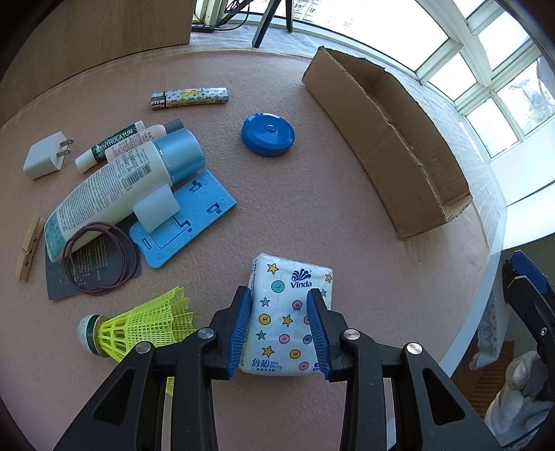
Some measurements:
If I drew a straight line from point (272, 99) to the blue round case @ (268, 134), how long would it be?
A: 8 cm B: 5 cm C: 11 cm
A
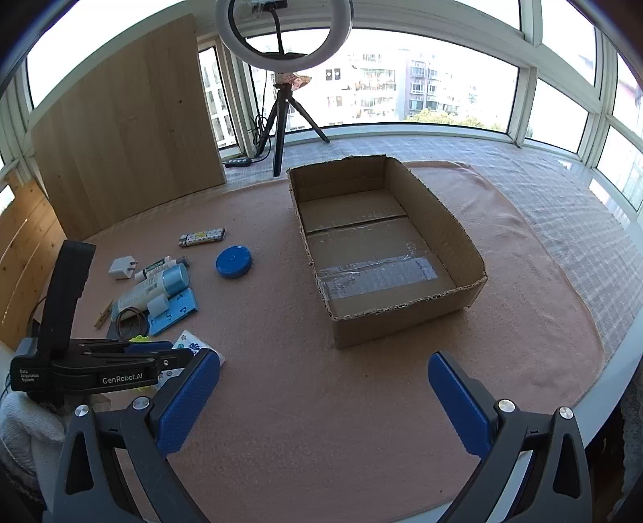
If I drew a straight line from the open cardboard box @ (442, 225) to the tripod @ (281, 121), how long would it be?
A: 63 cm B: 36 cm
B
